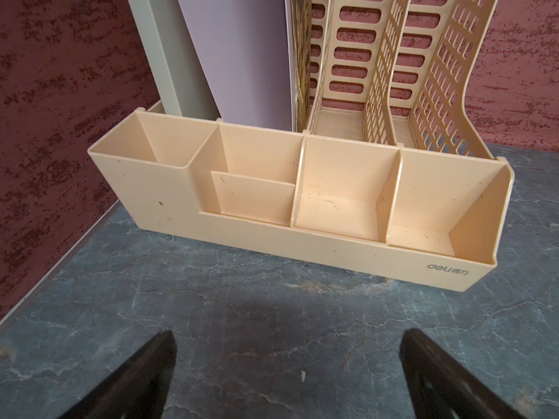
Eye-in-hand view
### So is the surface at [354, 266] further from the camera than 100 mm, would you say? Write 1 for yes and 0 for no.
1

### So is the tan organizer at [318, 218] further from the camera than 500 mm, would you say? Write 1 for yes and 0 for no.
0

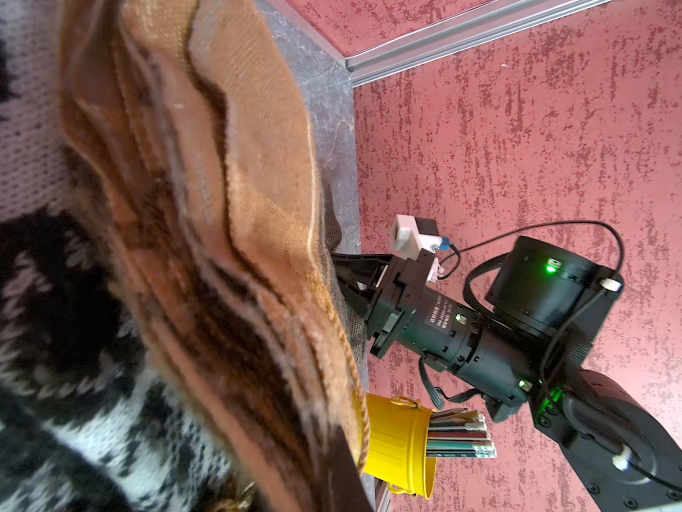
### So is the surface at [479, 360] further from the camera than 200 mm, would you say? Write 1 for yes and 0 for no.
1

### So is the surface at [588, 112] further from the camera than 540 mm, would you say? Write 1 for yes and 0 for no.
0

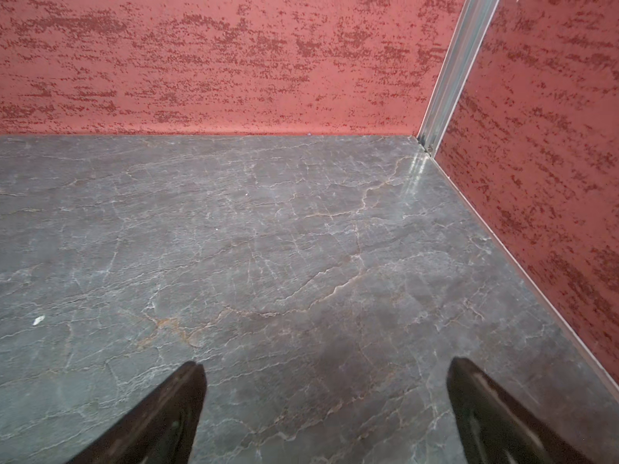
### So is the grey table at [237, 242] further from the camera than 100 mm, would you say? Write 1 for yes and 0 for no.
1

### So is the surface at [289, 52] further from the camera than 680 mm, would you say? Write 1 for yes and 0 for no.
0

